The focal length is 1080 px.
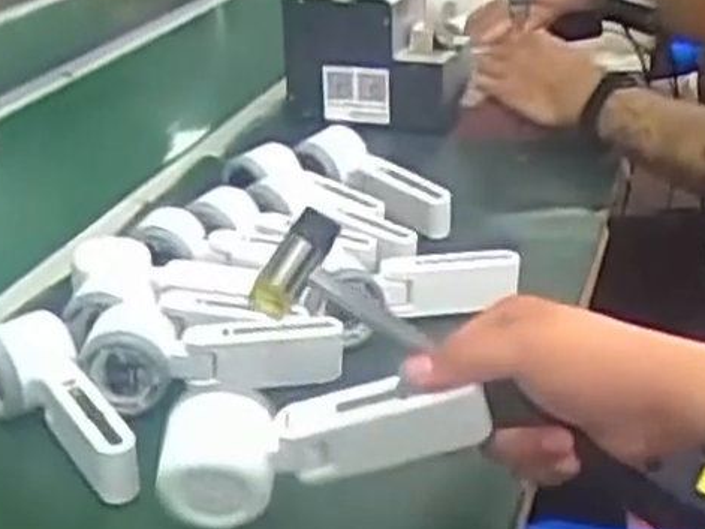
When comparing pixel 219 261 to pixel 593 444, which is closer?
pixel 593 444

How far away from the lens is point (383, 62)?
1.124 m

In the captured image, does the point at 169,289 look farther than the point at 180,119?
No

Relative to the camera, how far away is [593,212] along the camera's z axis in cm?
96.4

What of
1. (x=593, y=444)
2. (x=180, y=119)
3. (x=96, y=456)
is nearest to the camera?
(x=593, y=444)

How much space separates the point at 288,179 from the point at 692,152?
1.121ft

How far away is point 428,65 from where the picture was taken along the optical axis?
1163 mm

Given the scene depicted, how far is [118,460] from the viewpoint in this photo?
596 millimetres

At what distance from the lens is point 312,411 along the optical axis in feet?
1.770

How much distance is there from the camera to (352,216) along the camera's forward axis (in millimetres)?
865

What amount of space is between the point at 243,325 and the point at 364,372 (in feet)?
0.367

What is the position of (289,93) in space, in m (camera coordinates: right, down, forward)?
(-0.071, -0.192, 1.206)

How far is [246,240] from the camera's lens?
82.3 centimetres

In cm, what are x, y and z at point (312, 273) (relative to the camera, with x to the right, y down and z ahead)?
(-2.1, 0.5, 56.8)

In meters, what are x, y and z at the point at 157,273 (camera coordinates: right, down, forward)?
(-0.142, 0.006, 0.779)

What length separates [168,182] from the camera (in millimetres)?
1016

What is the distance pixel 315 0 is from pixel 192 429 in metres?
0.673

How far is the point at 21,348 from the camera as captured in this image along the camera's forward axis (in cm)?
66.1

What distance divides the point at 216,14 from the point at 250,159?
3.721 feet

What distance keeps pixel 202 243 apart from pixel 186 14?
1212mm

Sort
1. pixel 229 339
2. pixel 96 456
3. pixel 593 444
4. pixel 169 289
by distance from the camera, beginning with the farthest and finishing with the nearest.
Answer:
pixel 169 289
pixel 229 339
pixel 96 456
pixel 593 444

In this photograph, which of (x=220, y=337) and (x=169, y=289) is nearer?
(x=220, y=337)

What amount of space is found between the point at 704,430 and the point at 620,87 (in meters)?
0.551
